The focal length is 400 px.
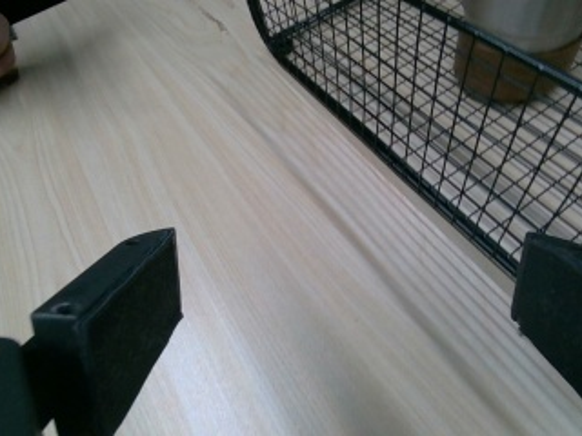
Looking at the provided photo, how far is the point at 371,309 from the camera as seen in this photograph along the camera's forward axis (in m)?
0.193

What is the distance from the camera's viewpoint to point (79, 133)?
315 millimetres

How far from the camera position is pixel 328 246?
0.218 metres

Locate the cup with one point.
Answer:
(522,46)

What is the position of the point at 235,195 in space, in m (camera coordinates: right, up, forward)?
(-0.034, 0.014, 0.250)

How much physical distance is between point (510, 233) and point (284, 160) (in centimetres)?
13.9

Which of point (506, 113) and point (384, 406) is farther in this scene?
point (506, 113)

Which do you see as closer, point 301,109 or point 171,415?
point 171,415

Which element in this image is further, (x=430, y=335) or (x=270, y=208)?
(x=270, y=208)

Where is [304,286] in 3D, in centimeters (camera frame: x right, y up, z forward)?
(0.7, -3.6, 20.7)

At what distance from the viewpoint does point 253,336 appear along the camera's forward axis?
0.650 feet

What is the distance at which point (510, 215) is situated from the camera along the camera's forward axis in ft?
0.669

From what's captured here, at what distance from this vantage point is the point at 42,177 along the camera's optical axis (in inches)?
11.59

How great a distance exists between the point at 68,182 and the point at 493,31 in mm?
288

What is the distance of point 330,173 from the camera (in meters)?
0.245

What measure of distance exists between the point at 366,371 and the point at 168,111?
0.780 feet

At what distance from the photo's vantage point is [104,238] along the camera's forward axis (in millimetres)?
252

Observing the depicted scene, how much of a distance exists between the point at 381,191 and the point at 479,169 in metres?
0.058
